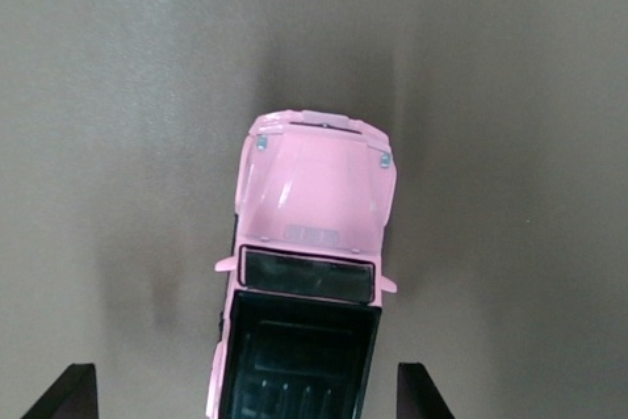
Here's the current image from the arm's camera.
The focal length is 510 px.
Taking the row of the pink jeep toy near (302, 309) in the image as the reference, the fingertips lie below it.
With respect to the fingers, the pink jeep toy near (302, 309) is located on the right.
